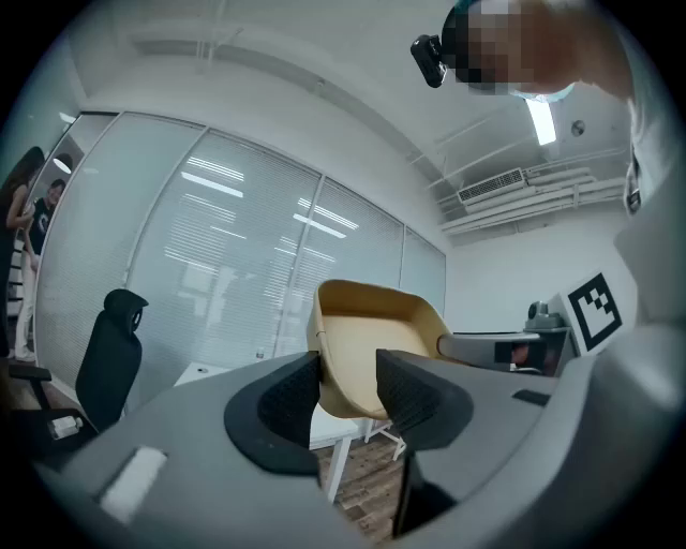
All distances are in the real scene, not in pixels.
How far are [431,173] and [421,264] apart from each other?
155.3cm

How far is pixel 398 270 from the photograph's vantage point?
167.4cm

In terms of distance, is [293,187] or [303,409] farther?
[293,187]

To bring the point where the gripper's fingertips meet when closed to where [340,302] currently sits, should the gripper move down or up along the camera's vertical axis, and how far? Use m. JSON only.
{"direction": "up", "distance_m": 0.027}

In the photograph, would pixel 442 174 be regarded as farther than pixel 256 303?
Yes

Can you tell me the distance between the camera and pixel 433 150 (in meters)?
1.731

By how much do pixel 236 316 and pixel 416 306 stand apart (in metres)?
1.060

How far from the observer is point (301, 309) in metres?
1.108

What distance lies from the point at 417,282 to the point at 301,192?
5.184 ft

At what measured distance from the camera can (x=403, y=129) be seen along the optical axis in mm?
1586

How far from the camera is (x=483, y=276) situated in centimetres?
194.6

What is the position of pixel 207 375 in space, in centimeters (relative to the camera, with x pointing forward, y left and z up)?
(61.9, 72.5, -54.1)

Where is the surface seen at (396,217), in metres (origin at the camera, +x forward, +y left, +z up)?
(1.750, -0.593, 0.652)

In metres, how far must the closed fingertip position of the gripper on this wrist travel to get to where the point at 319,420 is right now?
0.759

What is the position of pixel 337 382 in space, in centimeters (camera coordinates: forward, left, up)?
(8.2, 0.4, -6.2)

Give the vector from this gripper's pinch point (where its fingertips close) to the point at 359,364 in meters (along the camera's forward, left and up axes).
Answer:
(0.020, -0.005, -0.025)

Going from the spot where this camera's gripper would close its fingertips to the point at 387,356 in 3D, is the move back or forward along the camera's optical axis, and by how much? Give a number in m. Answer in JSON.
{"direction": "back", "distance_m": 0.024}

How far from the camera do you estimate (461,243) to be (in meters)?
2.361

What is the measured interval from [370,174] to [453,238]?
1.907 meters

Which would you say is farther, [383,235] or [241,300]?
[383,235]

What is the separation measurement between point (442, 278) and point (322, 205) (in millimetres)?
1997

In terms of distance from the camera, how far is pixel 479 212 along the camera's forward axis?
1.791m

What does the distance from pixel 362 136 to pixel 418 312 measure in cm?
229.4

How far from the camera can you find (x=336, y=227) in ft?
4.347

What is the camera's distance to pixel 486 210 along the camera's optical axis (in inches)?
67.07

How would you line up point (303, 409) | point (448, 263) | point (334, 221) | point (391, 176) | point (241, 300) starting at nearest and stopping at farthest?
point (303, 409) → point (241, 300) → point (334, 221) → point (391, 176) → point (448, 263)

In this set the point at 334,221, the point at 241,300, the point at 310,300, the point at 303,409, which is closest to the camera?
the point at 303,409
